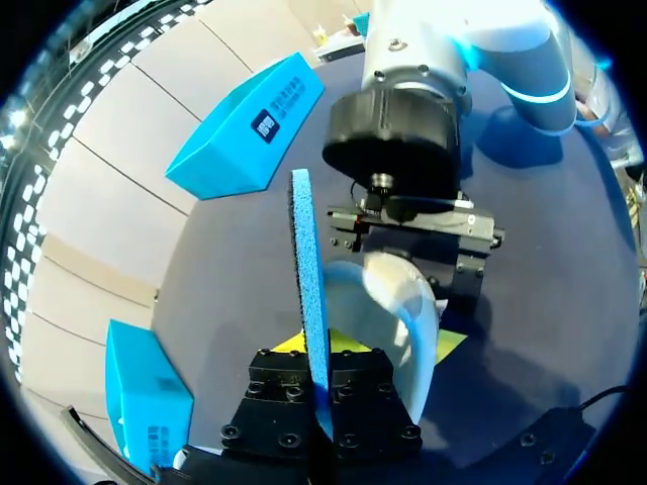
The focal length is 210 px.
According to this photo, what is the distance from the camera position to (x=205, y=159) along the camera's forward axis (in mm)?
308

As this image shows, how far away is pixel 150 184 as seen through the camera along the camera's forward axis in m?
1.375

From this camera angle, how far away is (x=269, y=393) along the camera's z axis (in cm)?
6.7

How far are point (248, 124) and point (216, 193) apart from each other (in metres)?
0.203

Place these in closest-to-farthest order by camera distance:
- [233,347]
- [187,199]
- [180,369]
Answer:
[233,347] < [180,369] < [187,199]

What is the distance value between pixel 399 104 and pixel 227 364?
338mm

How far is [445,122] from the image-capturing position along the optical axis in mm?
70

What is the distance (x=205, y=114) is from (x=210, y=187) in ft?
5.963

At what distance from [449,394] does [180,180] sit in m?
0.619

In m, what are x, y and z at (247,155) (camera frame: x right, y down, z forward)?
(-0.127, -0.157, 0.323)

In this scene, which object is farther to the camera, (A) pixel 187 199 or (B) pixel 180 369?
(A) pixel 187 199

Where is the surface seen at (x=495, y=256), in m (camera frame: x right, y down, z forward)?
(0.166, 0.008, 0.155)

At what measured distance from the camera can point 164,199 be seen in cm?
154.6

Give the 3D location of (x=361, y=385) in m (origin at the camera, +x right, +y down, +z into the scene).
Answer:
(0.016, 0.055, 0.071)

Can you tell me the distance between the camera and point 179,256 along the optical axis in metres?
0.471

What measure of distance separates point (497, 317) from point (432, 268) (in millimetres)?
83

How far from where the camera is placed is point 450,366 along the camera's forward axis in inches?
5.51

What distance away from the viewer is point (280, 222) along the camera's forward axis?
0.314 meters

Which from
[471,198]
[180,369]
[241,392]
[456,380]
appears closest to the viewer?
[456,380]

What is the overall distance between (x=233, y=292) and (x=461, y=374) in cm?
31.4

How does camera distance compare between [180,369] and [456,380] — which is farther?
[180,369]

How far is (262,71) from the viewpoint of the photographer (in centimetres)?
44.1

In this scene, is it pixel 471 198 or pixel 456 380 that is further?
pixel 471 198
